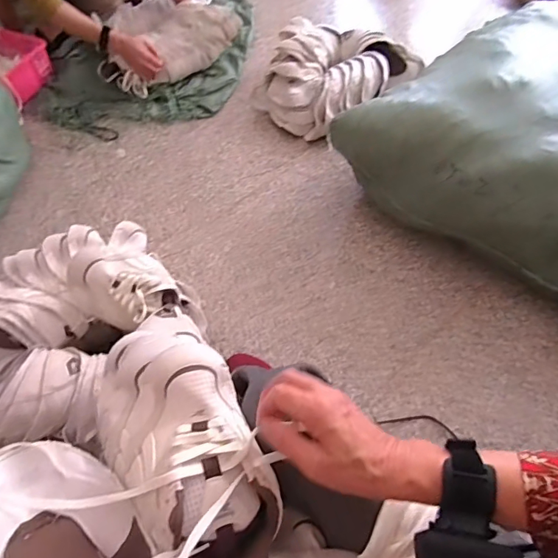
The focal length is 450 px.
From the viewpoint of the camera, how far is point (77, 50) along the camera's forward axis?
1.542m

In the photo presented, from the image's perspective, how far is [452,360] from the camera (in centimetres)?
94.9

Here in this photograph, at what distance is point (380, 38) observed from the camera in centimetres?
142.0

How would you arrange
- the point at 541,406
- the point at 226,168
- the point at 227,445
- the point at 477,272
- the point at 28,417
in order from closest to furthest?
the point at 227,445, the point at 28,417, the point at 541,406, the point at 477,272, the point at 226,168

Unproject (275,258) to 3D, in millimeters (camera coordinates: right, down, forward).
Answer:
(-9, -50, 1111)

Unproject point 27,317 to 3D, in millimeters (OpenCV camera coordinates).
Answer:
(-423, 66, 749)

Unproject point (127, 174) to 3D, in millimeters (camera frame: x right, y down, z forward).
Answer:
(-430, -295, 1266)

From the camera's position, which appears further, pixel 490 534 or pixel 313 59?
pixel 313 59

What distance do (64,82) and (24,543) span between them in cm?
147.7

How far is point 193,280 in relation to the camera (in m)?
1.079

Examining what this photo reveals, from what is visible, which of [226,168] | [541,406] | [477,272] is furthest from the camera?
[226,168]

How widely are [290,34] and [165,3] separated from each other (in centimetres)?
45.9

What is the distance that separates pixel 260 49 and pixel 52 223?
36.55 inches

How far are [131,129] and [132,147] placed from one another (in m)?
0.076

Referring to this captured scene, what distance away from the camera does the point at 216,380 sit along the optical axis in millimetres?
436

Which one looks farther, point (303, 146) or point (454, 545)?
point (303, 146)

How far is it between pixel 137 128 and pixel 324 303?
0.824m

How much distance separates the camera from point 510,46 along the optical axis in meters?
1.053

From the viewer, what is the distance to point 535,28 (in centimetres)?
109.6

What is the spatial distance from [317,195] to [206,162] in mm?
343

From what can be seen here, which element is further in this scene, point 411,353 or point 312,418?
point 411,353

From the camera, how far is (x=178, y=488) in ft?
1.207

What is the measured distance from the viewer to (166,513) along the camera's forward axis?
0.362 meters
